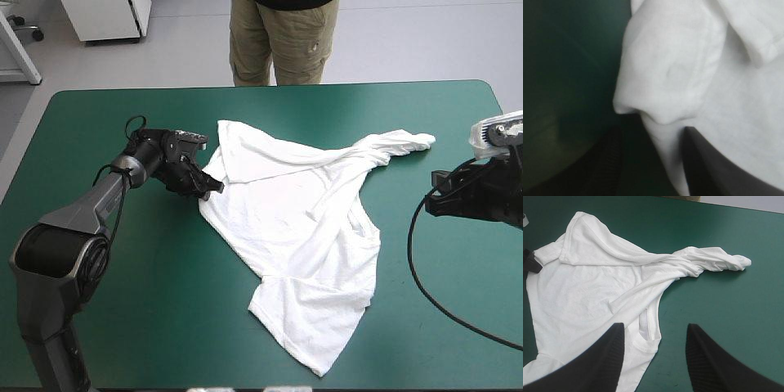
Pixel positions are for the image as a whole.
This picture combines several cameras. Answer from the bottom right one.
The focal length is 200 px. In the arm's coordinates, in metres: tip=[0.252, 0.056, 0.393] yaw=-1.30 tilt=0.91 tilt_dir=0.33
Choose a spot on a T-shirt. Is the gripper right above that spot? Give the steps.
T-shirt: pixel (596, 290)
Where the gripper would land: (664, 386)
Gap right in the image ≈ -0.166 m
Gap up in the image ≈ 0.211 m
Image right, in the arm's axes = (cos(yaw), sin(yaw)) = (cos(-1.30), sin(-1.30)) = (0.267, -0.964)
Image up, in the arm's axes = (-sin(yaw), cos(yaw)) = (0.964, 0.267)
Move = gap right * image right + gap up * image up = -0.166 * (0.267, -0.964) + 0.211 * (0.964, 0.267) = (0.159, 0.216) m
New position = tip + move = (0.252, 0.056) + (0.159, 0.216) = (0.411, 0.272) m
Distance to move = sqrt(0.159^2 + 0.216^2) = 0.268 m
Lined up (within 0.02 m)? 0.268 >= 0.02, so no
